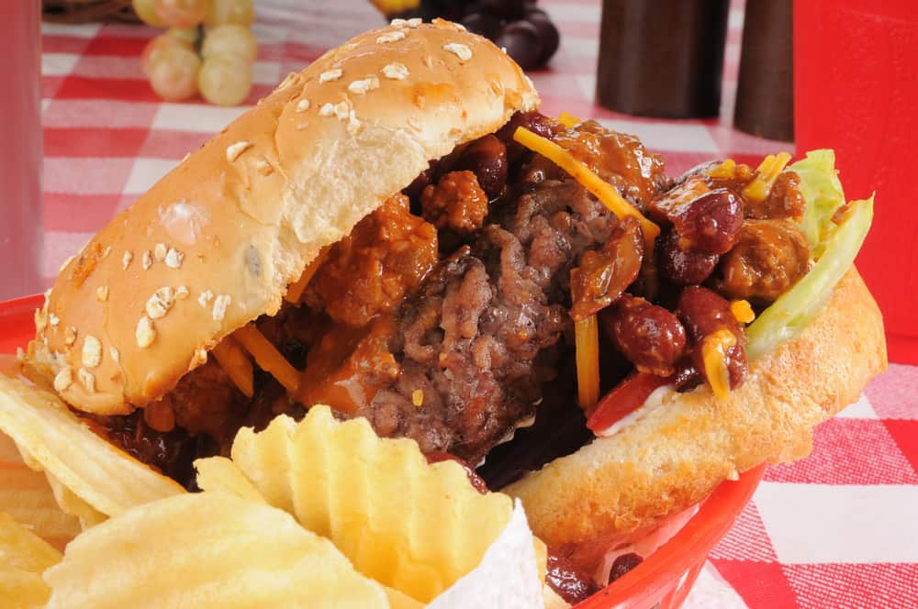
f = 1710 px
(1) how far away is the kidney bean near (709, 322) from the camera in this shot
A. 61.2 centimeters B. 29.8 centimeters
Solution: B.
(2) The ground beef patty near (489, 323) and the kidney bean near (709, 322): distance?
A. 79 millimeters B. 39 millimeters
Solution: B.
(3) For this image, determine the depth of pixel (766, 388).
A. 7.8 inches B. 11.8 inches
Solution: B.
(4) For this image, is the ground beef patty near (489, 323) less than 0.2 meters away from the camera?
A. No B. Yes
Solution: A.
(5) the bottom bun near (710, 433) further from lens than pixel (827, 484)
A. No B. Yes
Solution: A.
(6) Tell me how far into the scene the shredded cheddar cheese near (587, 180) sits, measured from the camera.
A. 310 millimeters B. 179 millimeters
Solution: A.
